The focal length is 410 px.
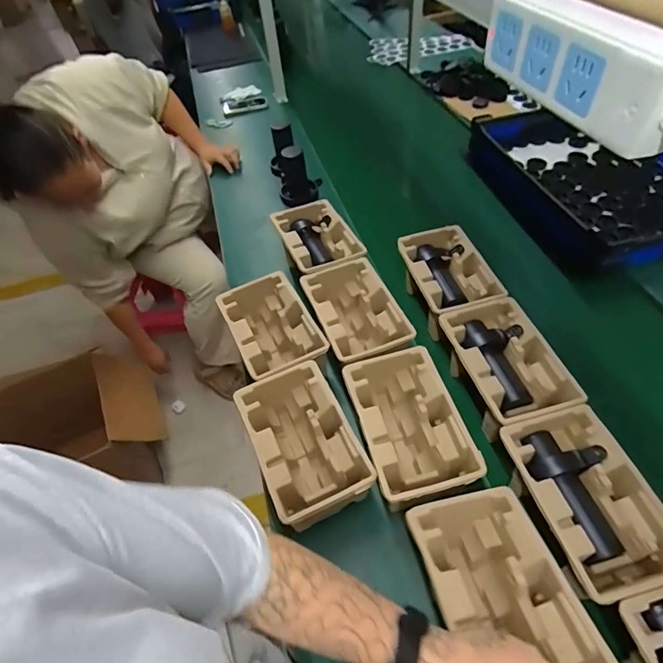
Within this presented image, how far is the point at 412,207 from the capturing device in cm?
197.4

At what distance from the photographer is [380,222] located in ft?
6.719

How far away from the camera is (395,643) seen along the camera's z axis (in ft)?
1.135

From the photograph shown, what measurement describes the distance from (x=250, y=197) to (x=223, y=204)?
0.306 ft

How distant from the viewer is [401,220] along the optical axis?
6.524 ft

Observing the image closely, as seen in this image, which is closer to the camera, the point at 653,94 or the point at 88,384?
the point at 653,94

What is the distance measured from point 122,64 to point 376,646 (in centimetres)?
124.5

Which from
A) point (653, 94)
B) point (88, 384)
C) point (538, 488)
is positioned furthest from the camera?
point (88, 384)

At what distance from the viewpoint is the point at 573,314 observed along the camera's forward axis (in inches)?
37.75

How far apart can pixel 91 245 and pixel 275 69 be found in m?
0.944

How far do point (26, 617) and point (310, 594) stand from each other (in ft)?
0.738

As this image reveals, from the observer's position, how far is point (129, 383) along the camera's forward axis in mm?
1453

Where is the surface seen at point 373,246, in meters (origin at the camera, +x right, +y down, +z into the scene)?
(0.206, -0.414, 2.018)

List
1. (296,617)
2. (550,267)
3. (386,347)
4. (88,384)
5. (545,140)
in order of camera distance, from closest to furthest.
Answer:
(296,617)
(386,347)
(550,267)
(545,140)
(88,384)

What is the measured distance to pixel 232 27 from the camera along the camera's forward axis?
2.045 m

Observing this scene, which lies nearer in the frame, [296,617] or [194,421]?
[296,617]

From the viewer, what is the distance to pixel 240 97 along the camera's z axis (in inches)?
62.81

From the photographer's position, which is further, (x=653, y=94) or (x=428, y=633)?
(x=428, y=633)

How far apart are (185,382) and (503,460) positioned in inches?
51.00

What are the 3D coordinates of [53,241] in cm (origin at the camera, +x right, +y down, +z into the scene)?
(-67.9, -22.1, 101.2)

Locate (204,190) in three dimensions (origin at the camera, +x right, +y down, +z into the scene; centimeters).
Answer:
(-39.5, -43.9, 128.9)

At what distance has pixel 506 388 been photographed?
0.651 m

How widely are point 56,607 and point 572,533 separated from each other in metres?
0.554
